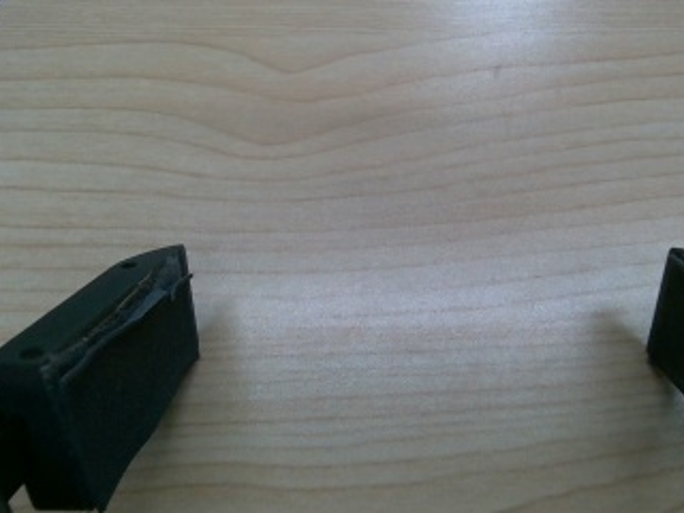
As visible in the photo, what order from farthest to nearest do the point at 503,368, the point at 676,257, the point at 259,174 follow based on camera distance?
the point at 259,174 > the point at 503,368 > the point at 676,257

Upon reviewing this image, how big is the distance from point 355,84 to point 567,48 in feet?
0.209

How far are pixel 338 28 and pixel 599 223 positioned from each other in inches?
3.65

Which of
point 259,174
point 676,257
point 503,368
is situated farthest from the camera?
point 259,174

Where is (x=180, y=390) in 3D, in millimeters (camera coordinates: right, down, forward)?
(-33, 28, 98)

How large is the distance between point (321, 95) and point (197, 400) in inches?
3.31

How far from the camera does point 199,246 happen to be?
0.368 feet

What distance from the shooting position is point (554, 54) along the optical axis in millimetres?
131

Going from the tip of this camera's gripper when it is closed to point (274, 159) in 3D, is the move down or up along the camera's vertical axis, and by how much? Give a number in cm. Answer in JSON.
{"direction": "up", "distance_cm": 2.7}

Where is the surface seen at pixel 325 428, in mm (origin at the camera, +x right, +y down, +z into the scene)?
(-3, 34, 93)

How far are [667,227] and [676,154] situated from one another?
0.075 ft

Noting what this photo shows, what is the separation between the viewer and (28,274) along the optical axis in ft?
0.367

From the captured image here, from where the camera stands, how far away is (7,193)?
12.2cm

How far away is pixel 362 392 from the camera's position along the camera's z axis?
96mm

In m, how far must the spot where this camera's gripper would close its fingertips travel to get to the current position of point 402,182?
0.021

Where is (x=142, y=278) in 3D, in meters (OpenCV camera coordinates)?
(-0.031, 0.004, 0.075)

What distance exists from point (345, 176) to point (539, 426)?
7.2cm

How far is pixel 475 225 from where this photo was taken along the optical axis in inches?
4.31

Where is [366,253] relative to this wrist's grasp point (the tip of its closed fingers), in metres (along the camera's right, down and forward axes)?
(-0.012, -0.003, -0.002)

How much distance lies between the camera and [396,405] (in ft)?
0.308

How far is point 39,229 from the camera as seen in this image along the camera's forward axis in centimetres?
11.6

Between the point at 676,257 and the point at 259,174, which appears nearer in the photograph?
the point at 676,257

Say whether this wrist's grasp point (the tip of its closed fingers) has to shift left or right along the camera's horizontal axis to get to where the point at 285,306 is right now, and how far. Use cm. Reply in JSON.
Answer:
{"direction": "left", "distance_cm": 3.0}

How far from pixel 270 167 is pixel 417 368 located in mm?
62

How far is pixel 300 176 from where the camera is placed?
0.388 ft

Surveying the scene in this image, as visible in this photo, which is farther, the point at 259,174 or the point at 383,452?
the point at 259,174
